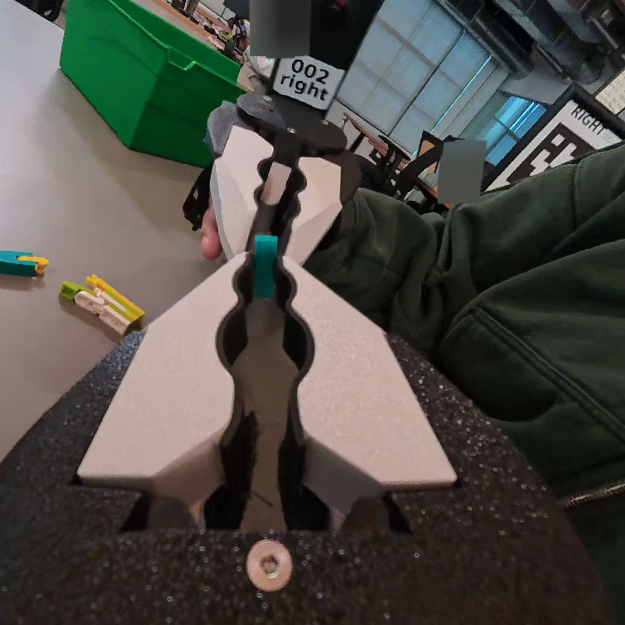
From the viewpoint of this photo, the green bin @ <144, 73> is 33.3 cm away.
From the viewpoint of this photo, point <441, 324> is 36.8 cm away.
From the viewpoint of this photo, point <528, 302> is 29.7 cm away.
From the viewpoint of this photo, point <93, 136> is 34.4 cm away.
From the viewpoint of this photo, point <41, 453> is 6.3 cm away.
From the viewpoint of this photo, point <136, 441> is 6.7 cm away.
